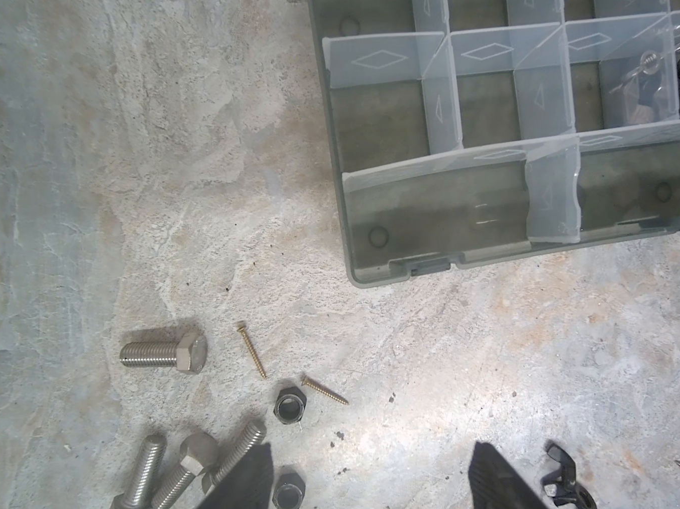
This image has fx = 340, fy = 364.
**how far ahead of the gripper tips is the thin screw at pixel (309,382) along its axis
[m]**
Still 0.126 metres.

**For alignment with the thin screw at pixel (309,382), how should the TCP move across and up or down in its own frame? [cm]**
The alignment correction needed for the thin screw at pixel (309,382) in gripper coordinates is 4.3 centimetres left and 9.4 centimetres down.

